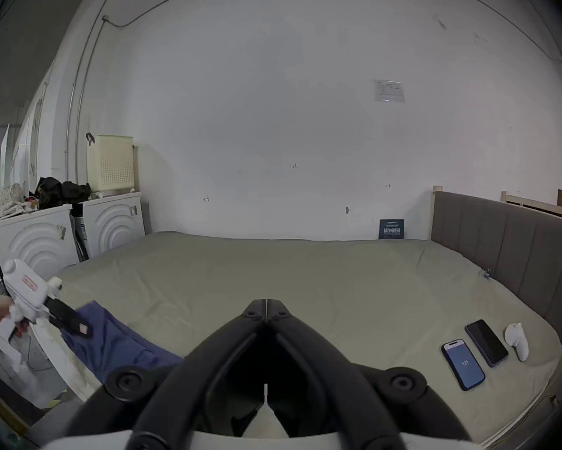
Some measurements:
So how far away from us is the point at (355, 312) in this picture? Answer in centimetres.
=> 51.8 centimetres
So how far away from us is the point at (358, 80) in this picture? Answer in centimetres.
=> 100.8 centimetres
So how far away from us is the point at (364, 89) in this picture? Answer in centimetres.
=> 101.9 centimetres
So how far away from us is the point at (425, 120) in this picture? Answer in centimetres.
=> 98.8 centimetres
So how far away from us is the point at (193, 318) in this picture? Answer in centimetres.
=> 49.3 centimetres
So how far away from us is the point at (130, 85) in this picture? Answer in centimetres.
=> 124.1 centimetres
